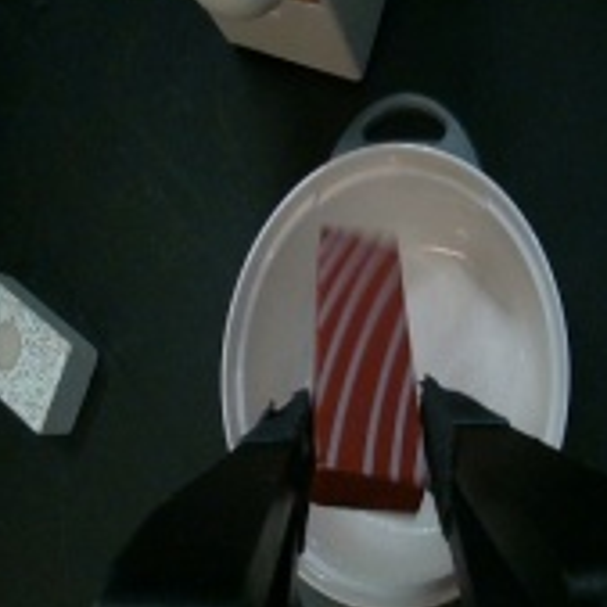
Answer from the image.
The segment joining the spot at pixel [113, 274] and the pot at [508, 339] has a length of 18 cm.
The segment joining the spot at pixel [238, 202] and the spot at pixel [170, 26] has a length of 8 cm.
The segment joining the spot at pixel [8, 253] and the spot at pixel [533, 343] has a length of 26 cm.
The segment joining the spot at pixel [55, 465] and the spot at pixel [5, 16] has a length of 19 cm.
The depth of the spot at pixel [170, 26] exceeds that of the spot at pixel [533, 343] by 10 cm.
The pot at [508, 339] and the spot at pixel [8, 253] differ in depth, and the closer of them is the pot at [508, 339].
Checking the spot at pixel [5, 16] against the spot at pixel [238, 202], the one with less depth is the spot at pixel [238, 202].
